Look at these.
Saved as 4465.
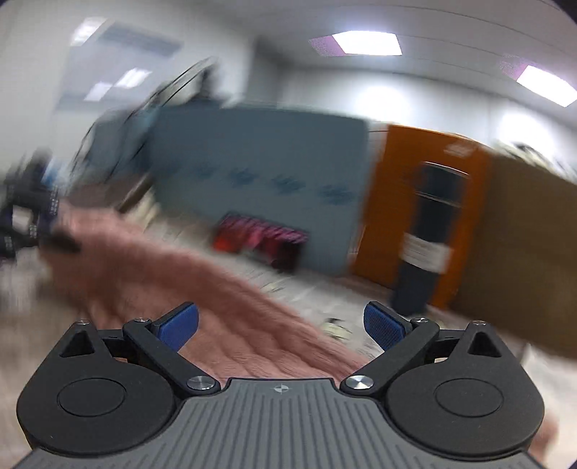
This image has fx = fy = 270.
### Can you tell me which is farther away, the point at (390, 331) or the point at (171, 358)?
the point at (390, 331)

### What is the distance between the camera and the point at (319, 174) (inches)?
16.6 inches

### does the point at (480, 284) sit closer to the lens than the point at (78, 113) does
yes

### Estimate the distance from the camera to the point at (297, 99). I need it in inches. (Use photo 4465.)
150.8 inches

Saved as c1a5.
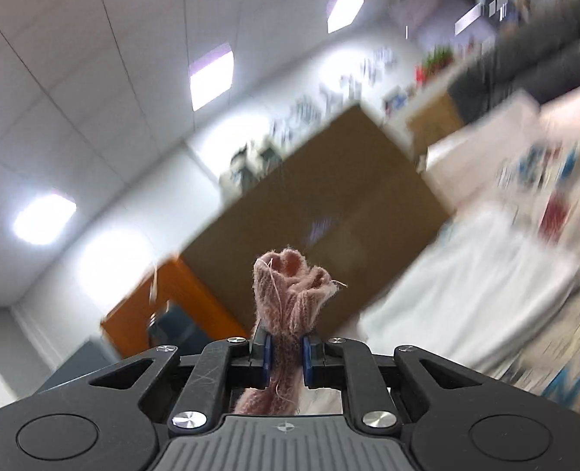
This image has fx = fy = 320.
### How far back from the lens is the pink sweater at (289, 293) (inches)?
4.3 inches

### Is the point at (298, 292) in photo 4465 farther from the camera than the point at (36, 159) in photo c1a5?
no

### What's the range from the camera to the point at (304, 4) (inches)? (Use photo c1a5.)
117.6 inches

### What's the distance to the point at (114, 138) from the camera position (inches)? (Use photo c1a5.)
105.7 inches

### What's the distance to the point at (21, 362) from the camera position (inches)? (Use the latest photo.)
101.5 inches

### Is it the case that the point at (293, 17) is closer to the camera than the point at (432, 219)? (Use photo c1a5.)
no

